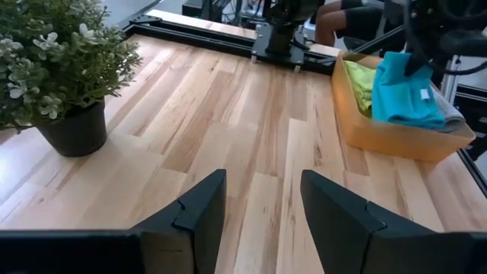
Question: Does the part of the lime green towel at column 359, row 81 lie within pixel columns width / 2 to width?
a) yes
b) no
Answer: a

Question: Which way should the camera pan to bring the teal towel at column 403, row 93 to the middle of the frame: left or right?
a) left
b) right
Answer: b

